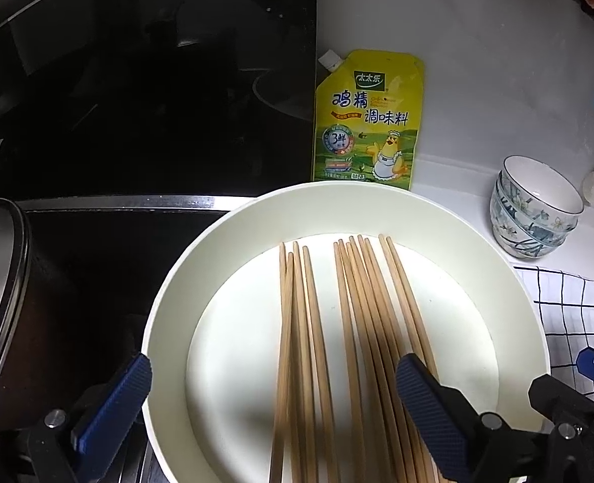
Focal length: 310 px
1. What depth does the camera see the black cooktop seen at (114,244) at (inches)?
Roughly 12.3 inches.
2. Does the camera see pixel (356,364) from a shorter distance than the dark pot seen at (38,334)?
Nope.
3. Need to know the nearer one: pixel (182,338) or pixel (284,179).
Pixel (182,338).
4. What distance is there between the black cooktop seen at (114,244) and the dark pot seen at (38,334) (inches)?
Roughly 8.3 inches.
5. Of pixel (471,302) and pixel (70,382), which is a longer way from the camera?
Pixel (471,302).
